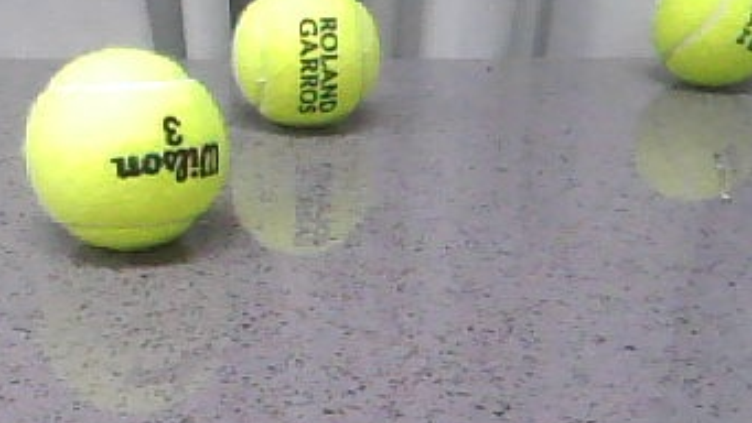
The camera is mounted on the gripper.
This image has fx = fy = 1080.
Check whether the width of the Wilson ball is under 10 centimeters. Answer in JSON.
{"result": true}
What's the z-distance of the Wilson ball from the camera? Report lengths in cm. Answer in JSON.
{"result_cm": 34.2}
